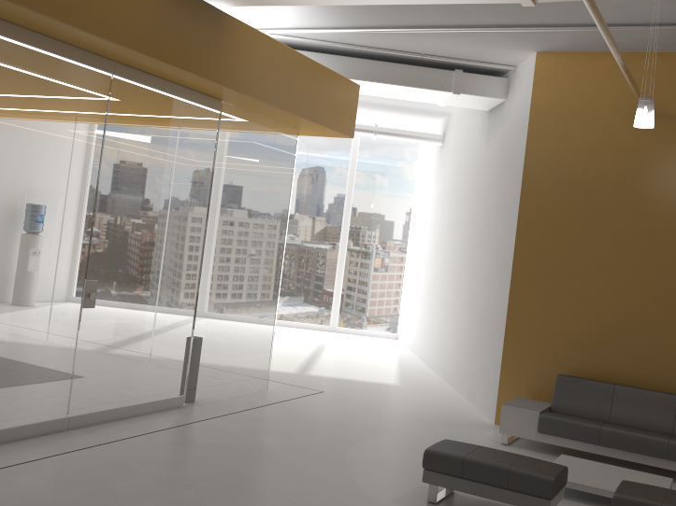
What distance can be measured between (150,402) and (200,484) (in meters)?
2.25

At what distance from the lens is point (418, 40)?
33.0 feet

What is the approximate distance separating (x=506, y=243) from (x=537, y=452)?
8.87 ft

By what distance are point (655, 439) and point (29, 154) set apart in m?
6.36

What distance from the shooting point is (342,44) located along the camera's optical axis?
10637mm

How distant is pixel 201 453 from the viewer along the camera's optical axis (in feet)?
23.4

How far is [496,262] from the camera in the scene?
1073 cm

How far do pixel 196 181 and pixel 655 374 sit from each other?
5422mm

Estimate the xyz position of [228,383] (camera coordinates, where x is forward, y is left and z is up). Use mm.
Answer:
(9584, 1257, -1493)

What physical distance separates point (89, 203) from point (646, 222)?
19.7 ft

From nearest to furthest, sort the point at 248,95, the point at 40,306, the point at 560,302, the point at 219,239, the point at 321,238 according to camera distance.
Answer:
1. the point at 40,306
2. the point at 248,95
3. the point at 219,239
4. the point at 560,302
5. the point at 321,238

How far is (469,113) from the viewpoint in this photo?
43.8 feet

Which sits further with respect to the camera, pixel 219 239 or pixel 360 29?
pixel 360 29

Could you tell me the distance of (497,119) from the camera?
11.5 m

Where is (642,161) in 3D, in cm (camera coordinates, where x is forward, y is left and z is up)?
(938, -344, 103)

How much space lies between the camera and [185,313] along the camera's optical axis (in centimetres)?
869

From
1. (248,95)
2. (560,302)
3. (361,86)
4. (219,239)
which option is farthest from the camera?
(361,86)

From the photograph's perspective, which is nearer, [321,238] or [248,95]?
[248,95]

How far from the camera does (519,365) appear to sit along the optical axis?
990 centimetres

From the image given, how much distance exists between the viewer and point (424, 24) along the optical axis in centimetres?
933

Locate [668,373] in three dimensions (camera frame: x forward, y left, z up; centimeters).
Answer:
(919, -361, -132)

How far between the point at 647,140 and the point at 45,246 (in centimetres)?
655
